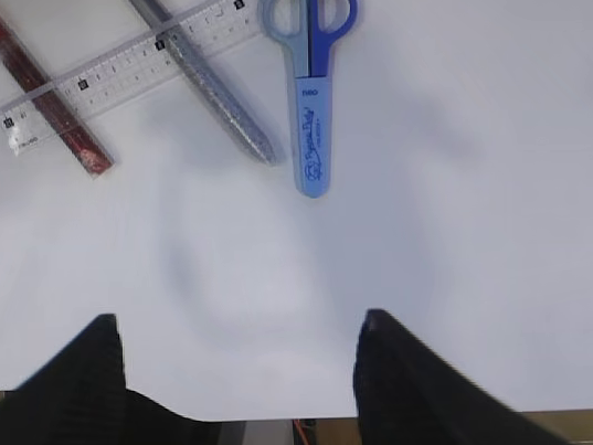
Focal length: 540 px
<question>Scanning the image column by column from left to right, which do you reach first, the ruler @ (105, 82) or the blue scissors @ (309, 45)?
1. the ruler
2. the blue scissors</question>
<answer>1</answer>
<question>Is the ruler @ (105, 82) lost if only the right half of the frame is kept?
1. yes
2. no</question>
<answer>1</answer>
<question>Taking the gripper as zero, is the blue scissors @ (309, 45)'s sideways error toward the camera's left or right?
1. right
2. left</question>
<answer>1</answer>
